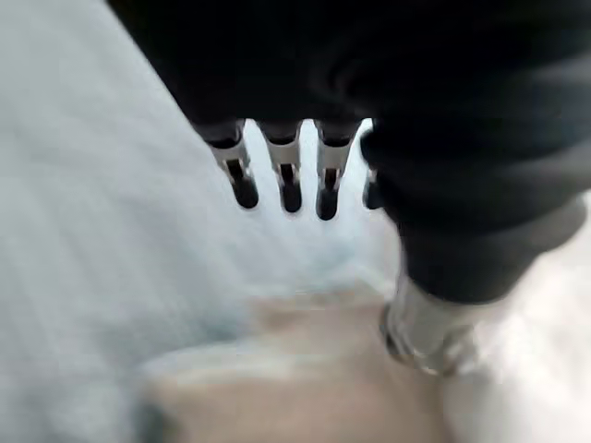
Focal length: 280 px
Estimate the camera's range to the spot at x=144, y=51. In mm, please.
69 mm.
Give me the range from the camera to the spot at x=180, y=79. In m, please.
0.073 m.
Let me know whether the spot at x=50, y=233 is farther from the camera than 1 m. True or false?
False.
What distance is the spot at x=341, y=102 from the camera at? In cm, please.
7.1 cm.
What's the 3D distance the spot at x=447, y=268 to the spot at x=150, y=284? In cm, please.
60.5 cm.
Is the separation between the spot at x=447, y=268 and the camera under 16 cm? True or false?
True.
